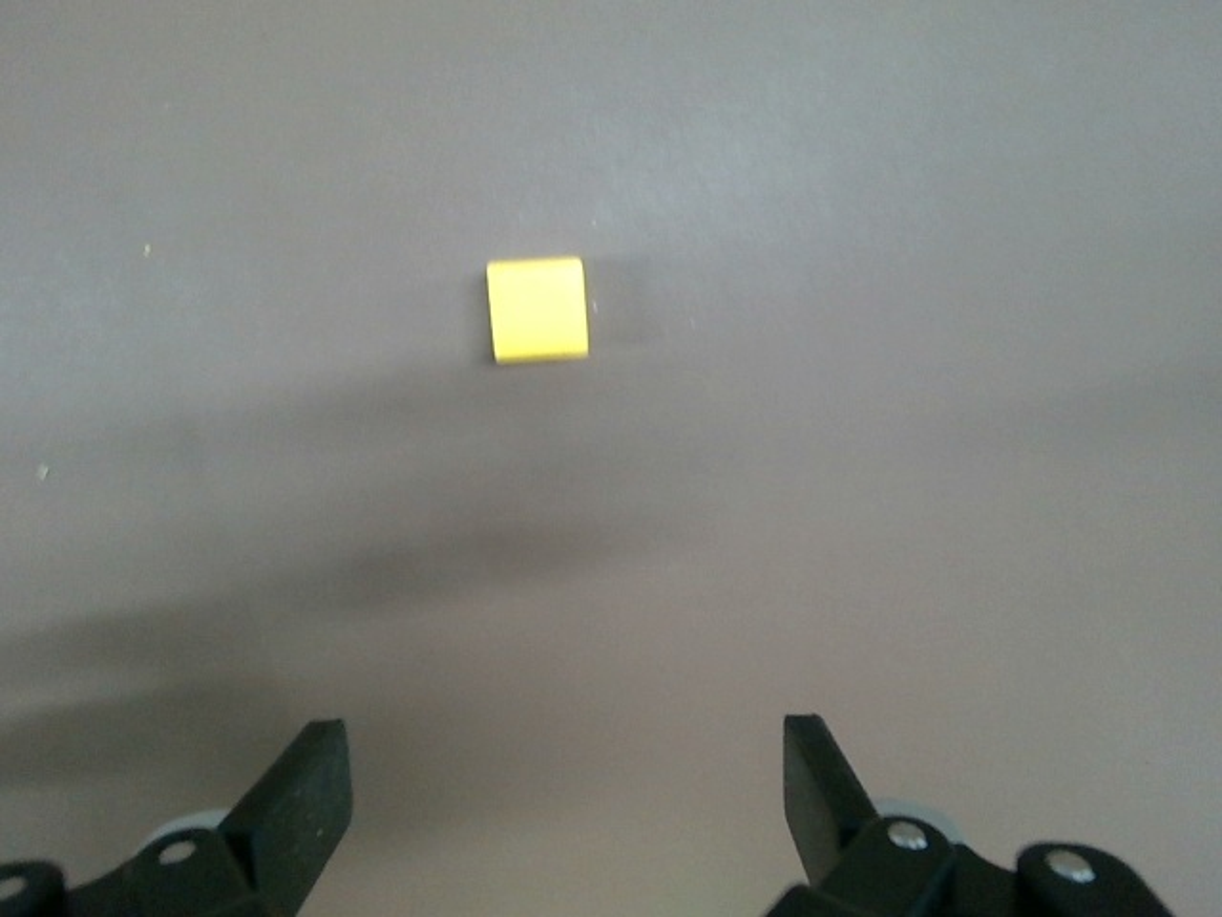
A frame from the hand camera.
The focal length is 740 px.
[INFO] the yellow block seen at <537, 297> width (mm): 49
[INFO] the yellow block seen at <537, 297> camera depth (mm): 386
